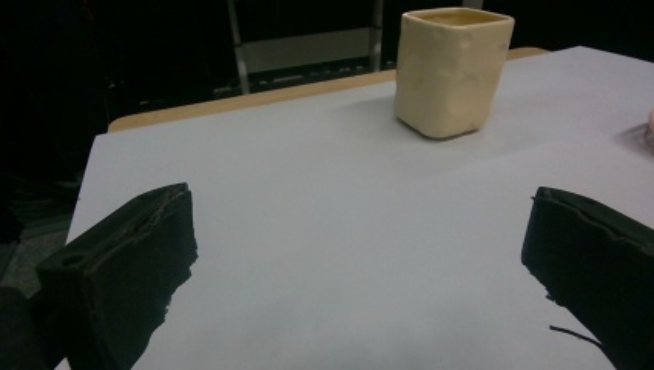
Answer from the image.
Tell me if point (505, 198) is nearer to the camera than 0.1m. Nope
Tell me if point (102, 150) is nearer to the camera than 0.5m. Yep
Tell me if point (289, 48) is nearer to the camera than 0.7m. Nope
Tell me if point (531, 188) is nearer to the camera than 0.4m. Yep
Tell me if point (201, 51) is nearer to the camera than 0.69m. Nope
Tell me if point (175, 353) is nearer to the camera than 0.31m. Yep
